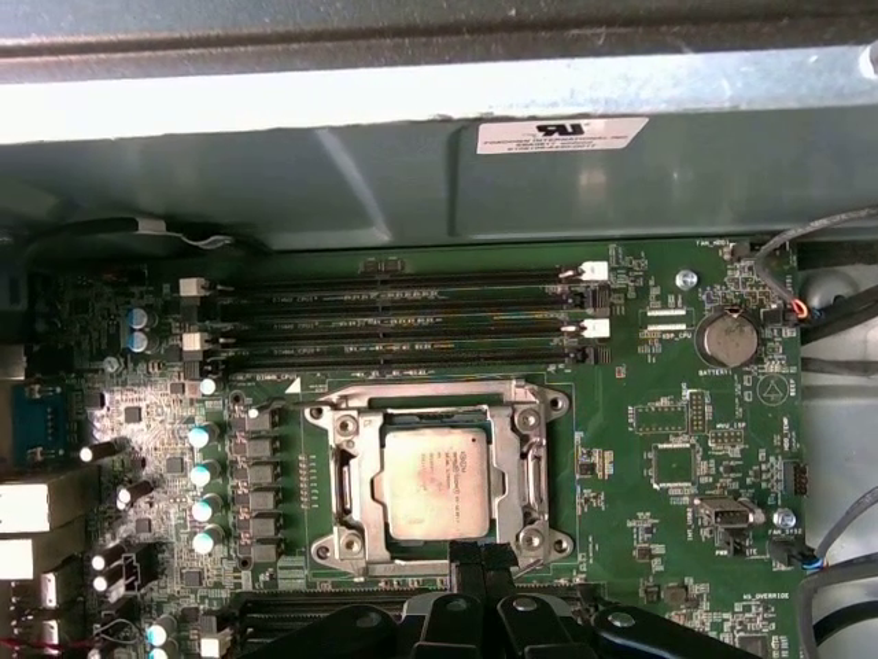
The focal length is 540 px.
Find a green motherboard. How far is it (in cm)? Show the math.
Position in the image: (358, 387)
Edge pixels: (67, 448), (801, 448)
Apparent span = 801 − 67 = 734 px
Physical span ≈ 29.2 cm
Depth = focal length × physical span ÷ apparent span = 540 × 29.2 ÷ 734 = 21.5 cm
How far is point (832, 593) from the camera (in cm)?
21.9
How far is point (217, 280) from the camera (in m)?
0.214
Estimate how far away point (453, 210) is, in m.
0.158
